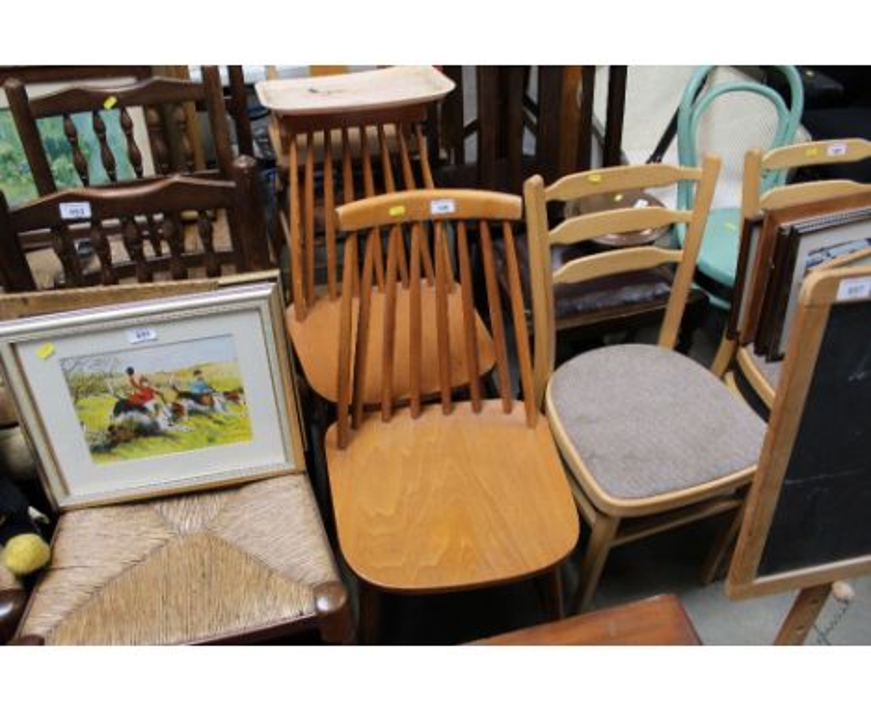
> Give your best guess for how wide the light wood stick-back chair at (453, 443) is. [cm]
34.0 centimetres
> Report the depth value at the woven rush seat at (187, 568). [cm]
177.0 centimetres
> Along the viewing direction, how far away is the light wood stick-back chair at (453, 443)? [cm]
199.2 centimetres
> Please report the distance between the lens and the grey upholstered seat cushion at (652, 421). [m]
2.012 metres
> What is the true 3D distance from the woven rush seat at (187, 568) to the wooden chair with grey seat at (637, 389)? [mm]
846 millimetres
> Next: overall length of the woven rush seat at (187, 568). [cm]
45.1 centimetres
